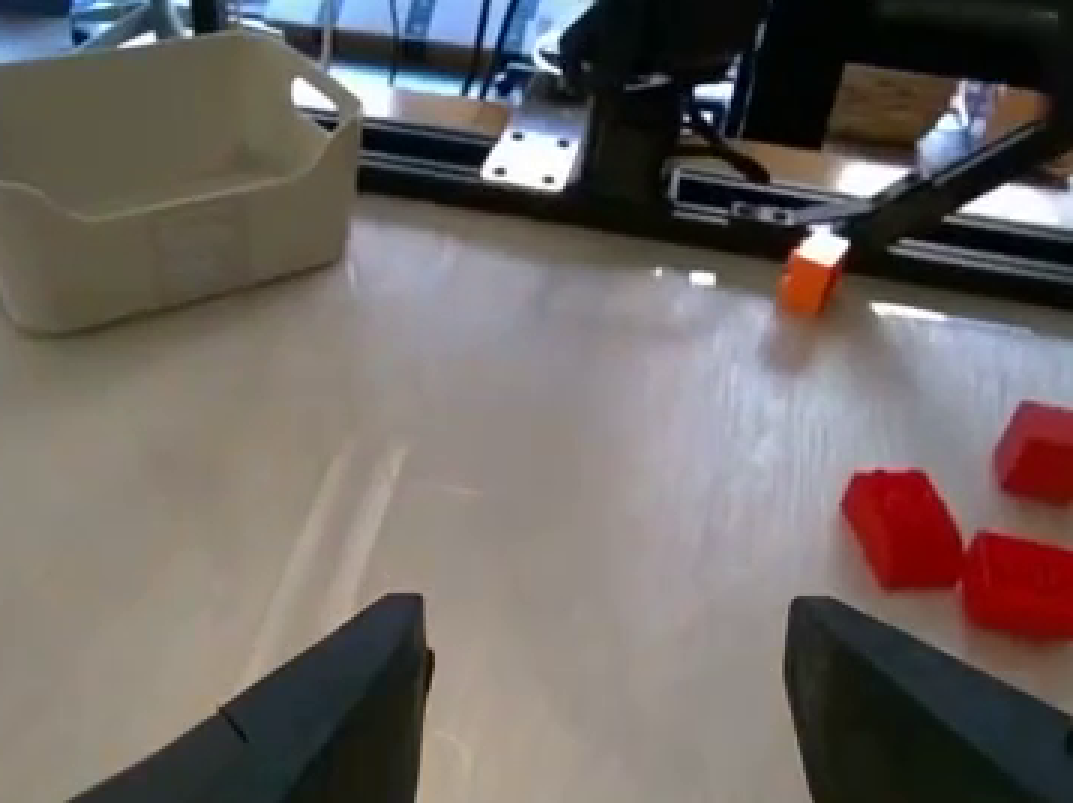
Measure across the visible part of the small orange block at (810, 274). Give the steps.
Actual span ≈ 5.0 cm
Edge pixels: (792, 312), (832, 232)
Span in pixels = √((832 - 792)² + (312 - 232)²) = 89 px
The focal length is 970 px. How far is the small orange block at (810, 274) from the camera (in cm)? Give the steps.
Distance = focal length · actual span / span in pixels = 970 · 5.0 / 89 = 54.5 cm
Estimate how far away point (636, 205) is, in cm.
56.7
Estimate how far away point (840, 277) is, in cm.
55.6
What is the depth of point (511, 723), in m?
0.319
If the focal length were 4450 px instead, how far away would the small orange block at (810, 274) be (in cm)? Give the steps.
Distance = focal length · actual span / span in pixels = 4450 · 5.0 / 89 = 250.0 cm
